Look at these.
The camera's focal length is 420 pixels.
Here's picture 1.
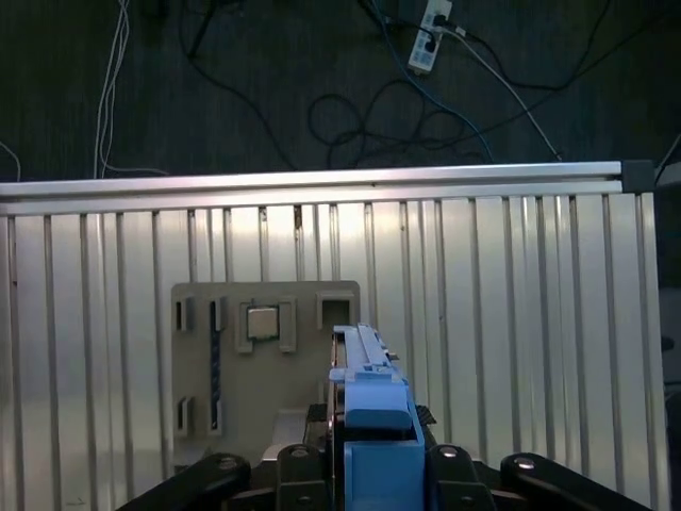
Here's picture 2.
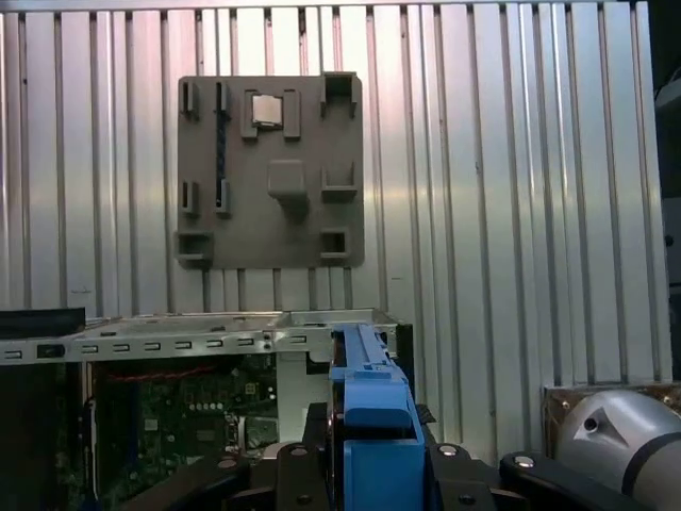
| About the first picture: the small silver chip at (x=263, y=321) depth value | 455 mm. |
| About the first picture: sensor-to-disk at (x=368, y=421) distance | 116 mm. |
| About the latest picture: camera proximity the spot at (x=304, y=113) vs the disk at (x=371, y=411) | The disk at (x=371, y=411). |
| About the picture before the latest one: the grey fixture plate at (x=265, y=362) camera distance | 466 mm. |
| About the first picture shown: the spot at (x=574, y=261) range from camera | 492 mm. |
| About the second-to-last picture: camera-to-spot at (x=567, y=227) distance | 489 mm. |
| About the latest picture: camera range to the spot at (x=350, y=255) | 475 mm. |
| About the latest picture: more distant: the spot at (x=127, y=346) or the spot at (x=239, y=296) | The spot at (x=239, y=296). |
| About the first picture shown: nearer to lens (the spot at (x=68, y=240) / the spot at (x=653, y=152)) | The spot at (x=68, y=240). |
